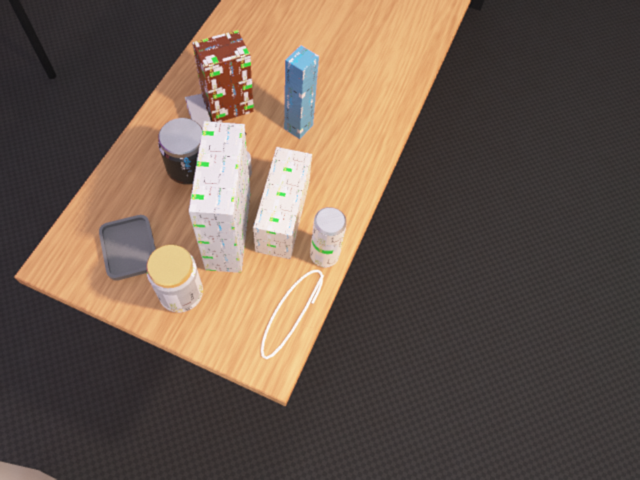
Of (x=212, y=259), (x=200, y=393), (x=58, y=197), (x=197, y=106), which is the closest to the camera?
(x=212, y=259)

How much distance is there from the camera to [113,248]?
3.360 ft

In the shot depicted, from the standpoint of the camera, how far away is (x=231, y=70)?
1051 mm

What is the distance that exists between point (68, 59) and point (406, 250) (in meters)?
1.324

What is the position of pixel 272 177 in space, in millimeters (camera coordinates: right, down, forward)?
(-82, -108, 1000)

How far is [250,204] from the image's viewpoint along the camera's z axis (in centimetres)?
108.5

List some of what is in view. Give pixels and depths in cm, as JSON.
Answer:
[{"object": "box", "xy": [282, 203], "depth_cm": 97.9}, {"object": "tray", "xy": [126, 246], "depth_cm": 102.8}]

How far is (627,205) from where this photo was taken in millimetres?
1871

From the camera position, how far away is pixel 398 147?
1164 mm

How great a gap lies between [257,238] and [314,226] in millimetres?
116

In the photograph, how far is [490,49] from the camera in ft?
7.012

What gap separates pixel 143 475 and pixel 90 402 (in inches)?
9.27

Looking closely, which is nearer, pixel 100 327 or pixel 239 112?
pixel 239 112

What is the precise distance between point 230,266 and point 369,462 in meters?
0.759

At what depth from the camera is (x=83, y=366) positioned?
5.035ft

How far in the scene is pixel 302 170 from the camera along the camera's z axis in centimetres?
101.1

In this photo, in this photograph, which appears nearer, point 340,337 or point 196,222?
point 196,222

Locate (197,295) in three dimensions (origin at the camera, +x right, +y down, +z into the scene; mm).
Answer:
(-204, 92, 962)
